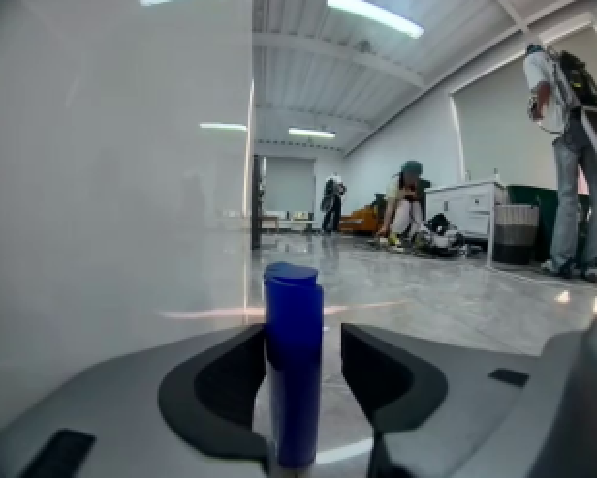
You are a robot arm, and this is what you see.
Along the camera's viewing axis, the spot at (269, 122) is four hundred five centimetres out.
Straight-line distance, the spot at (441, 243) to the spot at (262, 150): five hundred twenty-nine centimetres.
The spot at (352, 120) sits three hundred ninety-four centimetres from the camera.
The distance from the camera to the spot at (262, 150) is five hundred ten centimetres.
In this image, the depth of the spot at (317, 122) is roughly three hundred ninety-four centimetres.
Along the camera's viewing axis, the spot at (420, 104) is two hundred fifty-five centimetres out.
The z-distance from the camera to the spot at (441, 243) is one hundred seventeen centimetres.
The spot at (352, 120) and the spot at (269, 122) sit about two hundred ten centimetres from each other.
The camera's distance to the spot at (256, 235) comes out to one hundred fifty-six centimetres.
